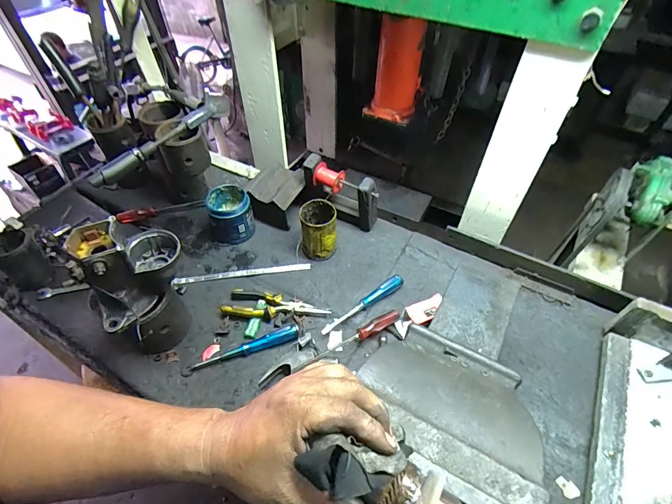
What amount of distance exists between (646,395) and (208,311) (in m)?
0.78

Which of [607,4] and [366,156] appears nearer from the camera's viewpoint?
[607,4]

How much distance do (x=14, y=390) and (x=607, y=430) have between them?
764 millimetres

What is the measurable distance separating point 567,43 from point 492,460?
59.9cm

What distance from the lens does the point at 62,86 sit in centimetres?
209.6

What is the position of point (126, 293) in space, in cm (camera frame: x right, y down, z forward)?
(-31.9, 6.4, 56.4)

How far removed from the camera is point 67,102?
229.7 cm

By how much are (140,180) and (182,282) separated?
33.5 centimetres

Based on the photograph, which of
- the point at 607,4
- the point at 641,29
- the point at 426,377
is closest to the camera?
the point at 426,377

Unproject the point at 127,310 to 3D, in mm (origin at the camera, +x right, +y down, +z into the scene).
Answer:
(-326, 92, 579)

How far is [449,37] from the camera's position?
780 millimetres

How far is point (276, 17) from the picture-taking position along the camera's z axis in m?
0.97

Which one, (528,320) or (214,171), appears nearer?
(528,320)

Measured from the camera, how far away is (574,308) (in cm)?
73.7

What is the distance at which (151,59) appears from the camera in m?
0.83

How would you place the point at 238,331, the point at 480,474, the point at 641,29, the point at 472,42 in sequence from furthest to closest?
1. the point at 641,29
2. the point at 472,42
3. the point at 238,331
4. the point at 480,474

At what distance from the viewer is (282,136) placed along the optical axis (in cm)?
106.9

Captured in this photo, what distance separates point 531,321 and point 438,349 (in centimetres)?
34.9

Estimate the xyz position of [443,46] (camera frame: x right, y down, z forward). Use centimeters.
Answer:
(23.2, -44.4, 79.8)

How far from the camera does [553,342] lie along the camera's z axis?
0.70m

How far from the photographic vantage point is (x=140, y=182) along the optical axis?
0.93 meters

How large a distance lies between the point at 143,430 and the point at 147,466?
2.8cm

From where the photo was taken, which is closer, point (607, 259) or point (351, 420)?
point (351, 420)
